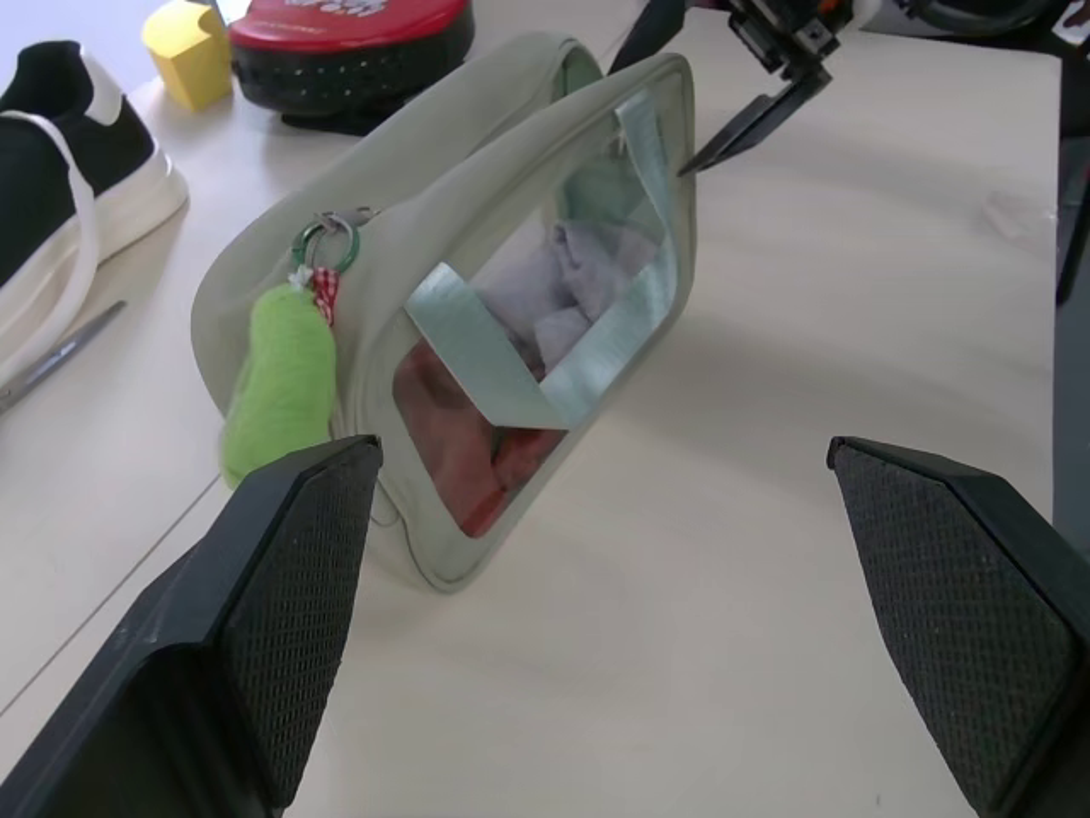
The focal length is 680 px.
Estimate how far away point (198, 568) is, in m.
0.06
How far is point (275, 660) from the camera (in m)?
0.07
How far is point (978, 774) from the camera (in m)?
0.07
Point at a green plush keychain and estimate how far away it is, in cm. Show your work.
Pixel: (285, 391)
Endpoints: (249, 345), (334, 358)
Size in the image = √((334 − 249)² + (358 − 345)²) = 86 px
Actual size ≈ 2.4 cm
Distance from the camera = focal length × actual size ÷ size in the image = 680 × 2.4 ÷ 86 = 19.0 cm
